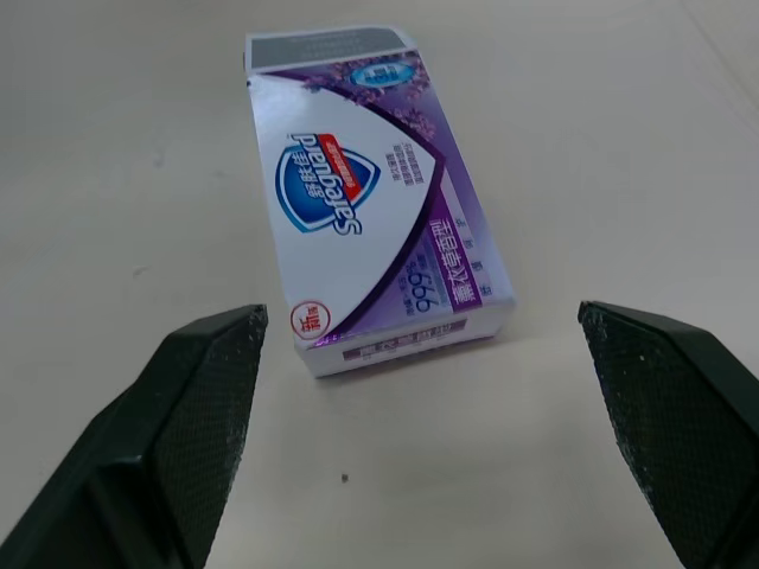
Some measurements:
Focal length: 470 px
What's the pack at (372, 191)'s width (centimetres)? 5.9
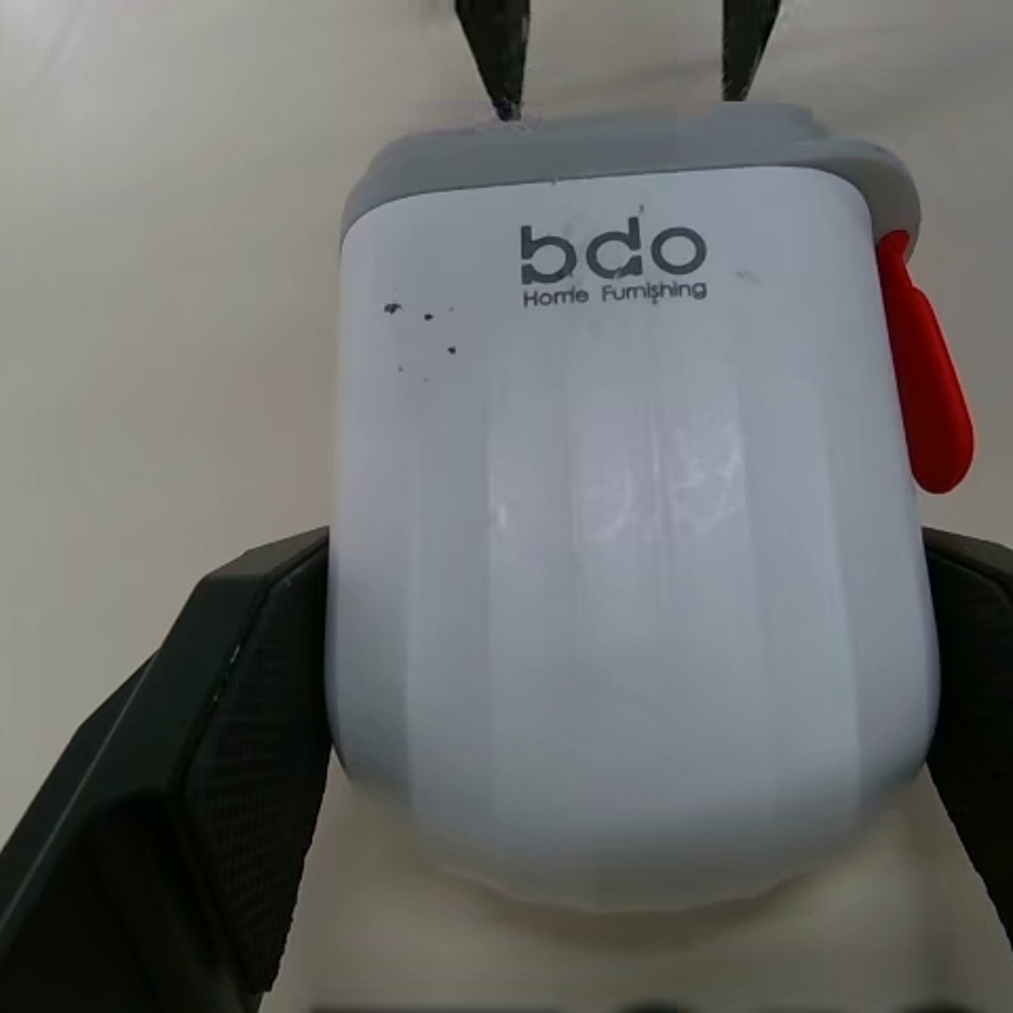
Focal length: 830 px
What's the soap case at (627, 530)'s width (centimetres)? 5.7
